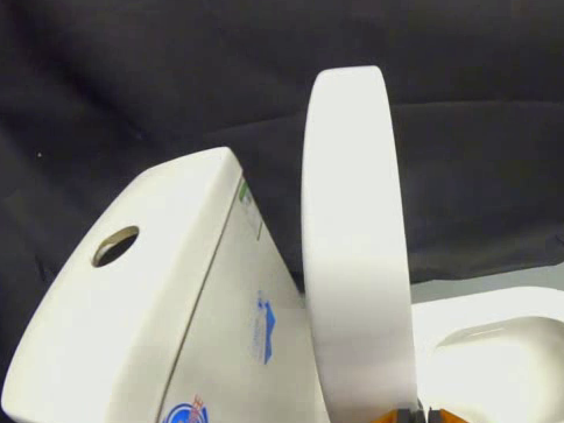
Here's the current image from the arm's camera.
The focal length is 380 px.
1. Does the spot at pixel [134, 157] fall at a range of less than 34cm from the camera?
no
2. please estimate depth for the spot at pixel [548, 353]
A rough figure will do.
45cm
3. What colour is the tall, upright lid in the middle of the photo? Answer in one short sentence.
The upright lid is white.
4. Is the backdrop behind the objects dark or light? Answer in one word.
Dark
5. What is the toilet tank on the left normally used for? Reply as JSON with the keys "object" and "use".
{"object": "toilet tank", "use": "holding water for flushing the toilet"}
6. What depth would a depth sensor at the camera report for the spot at pixel [141, 343]? A rough figure will do.
19cm
7. Which is closer: the tank at [128, 314], the open bowl at [531, 372]?
the tank
